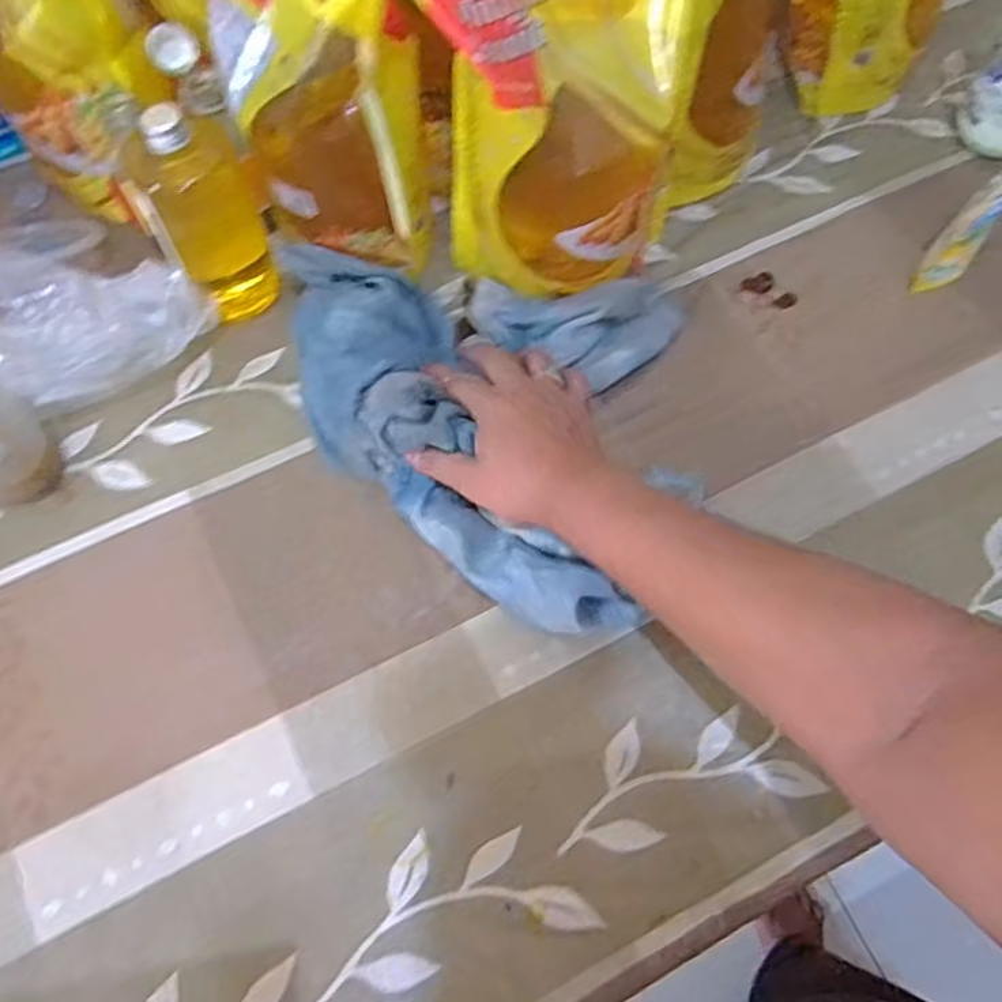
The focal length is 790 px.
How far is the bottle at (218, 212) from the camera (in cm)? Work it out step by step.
Opposite edges: (155, 105), (260, 315)
Real size ≈ 16.2 cm
Apparent size = √((260 - 155)² + (315 - 105)²) = 235 px
Distance = focal length × real size / apparent size = 790 × 16.2 / 235 = 54.5 cm
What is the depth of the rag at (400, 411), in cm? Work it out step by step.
Opposite edges: (290, 327), (682, 327)
Real size ≈ 26.1 cm
Apparent size = 682 - 290 = 392 px
Distance = focal length × real size / apparent size = 790 × 26.1 / 392 = 52.6 cm
